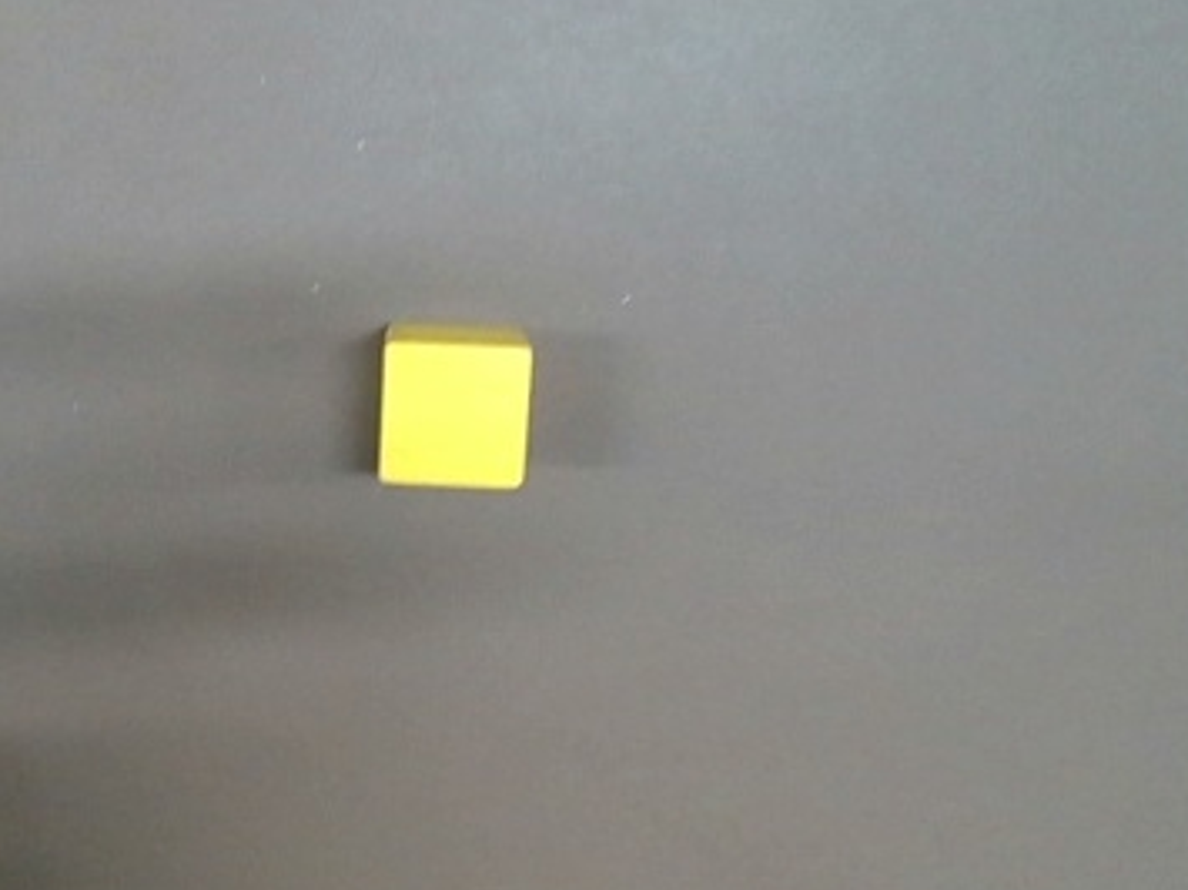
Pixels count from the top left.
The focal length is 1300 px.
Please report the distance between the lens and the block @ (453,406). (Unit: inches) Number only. 17.8
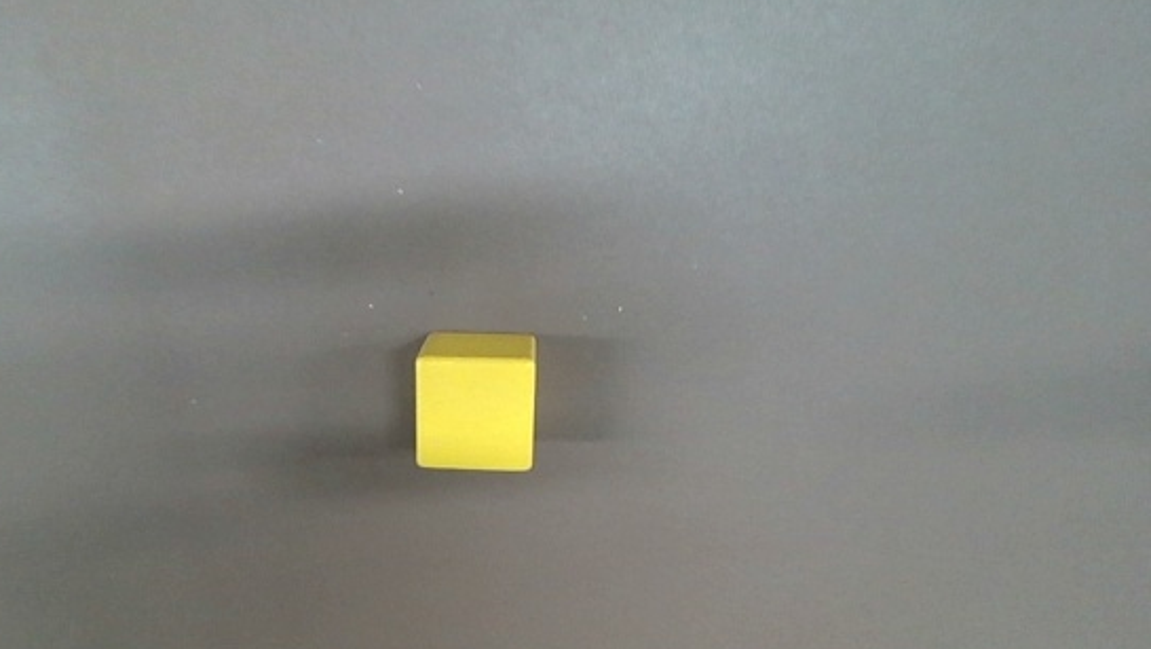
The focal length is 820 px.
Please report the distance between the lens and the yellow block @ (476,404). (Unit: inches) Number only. 13.9
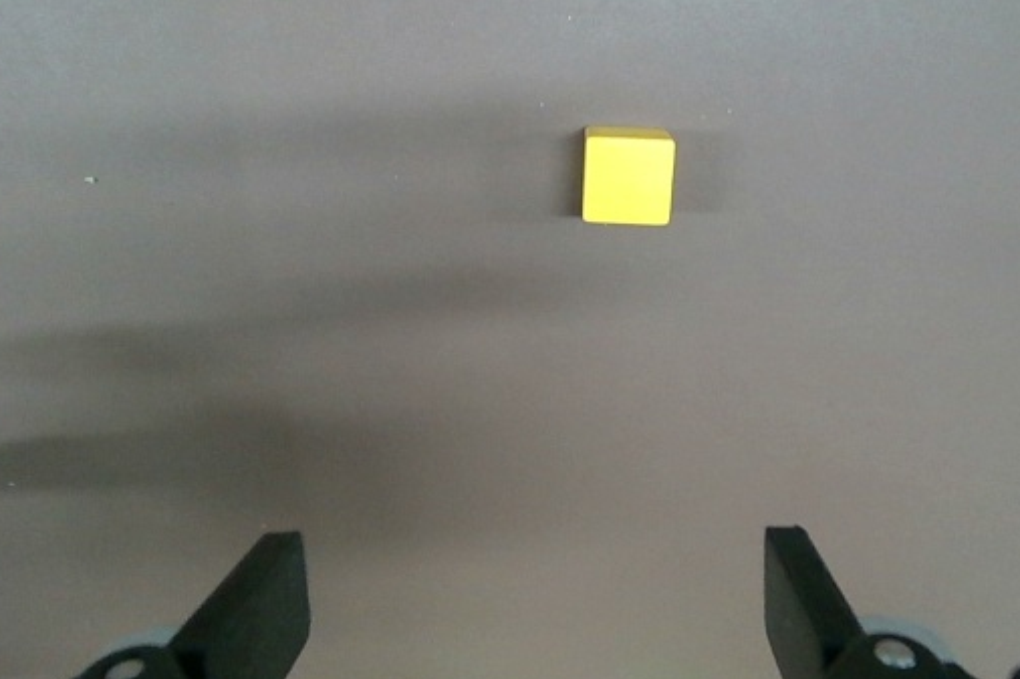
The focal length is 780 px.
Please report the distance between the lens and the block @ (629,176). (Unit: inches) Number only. 17.7
